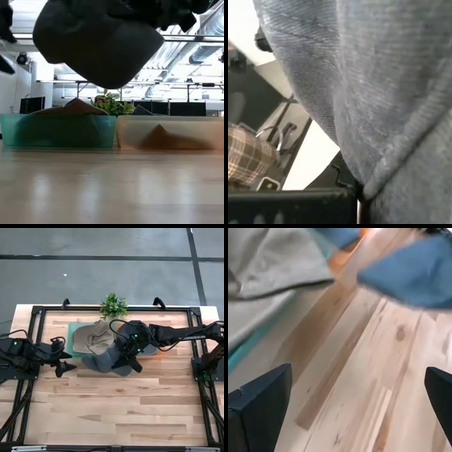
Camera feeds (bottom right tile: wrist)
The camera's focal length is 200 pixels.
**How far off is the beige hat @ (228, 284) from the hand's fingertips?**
20.3 cm

